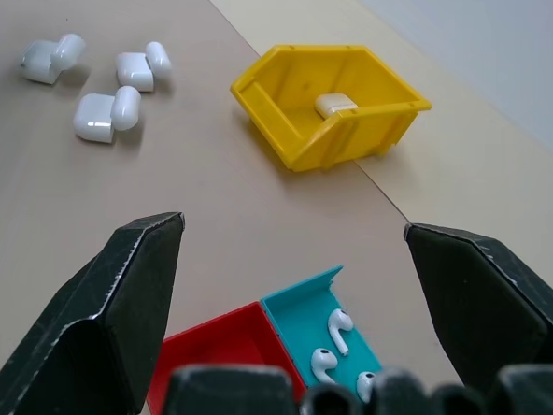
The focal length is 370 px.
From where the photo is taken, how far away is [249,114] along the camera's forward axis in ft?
1.149

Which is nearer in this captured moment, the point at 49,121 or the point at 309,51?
the point at 49,121

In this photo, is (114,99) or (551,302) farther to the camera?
(114,99)

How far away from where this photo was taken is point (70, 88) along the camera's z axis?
0.328m

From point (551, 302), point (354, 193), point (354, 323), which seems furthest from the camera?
point (354, 193)

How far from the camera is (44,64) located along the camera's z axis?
308mm

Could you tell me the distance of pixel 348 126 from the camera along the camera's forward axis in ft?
1.063

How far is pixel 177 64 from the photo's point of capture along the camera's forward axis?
1.318ft

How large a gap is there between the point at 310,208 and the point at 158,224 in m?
0.248

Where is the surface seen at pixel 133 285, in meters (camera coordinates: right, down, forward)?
(-0.026, 0.014, 0.065)

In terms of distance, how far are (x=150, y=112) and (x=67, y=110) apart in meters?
0.069

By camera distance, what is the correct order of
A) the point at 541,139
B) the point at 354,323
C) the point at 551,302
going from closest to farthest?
the point at 551,302, the point at 354,323, the point at 541,139

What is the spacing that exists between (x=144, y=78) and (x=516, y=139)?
1.744ft

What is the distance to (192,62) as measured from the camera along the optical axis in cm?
41.4

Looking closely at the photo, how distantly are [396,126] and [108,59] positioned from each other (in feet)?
0.999

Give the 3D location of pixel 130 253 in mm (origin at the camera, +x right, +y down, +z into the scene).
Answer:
(-27, 9, 68)

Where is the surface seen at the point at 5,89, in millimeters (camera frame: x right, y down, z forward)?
(-229, -100, 302)

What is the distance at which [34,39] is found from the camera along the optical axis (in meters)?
0.355

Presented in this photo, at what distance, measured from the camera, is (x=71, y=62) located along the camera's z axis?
320 mm

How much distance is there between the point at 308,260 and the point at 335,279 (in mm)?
25

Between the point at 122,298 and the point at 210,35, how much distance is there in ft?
1.572

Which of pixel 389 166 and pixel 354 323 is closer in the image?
pixel 354 323

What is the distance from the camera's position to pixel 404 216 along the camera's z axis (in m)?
0.355
